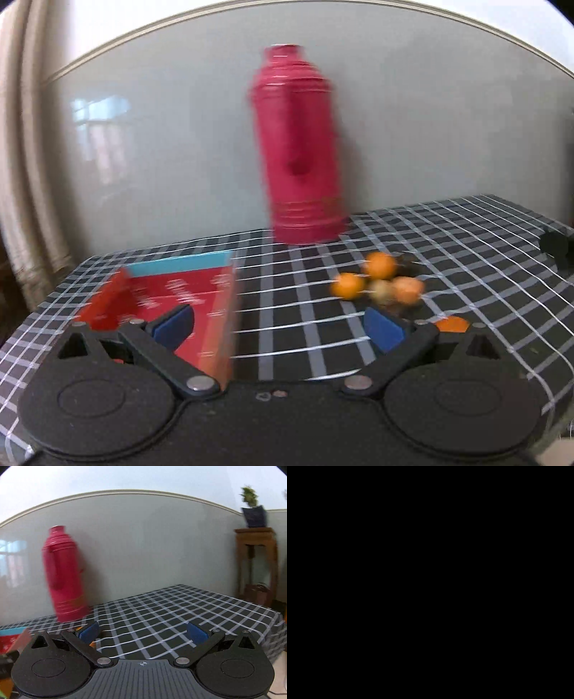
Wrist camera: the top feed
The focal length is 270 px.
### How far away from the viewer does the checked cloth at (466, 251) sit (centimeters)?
approximately 36.3 cm

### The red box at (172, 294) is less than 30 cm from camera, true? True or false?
false

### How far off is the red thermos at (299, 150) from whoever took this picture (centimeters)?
approximately 40.9 cm

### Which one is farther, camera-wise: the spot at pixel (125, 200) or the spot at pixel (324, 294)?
the spot at pixel (125, 200)

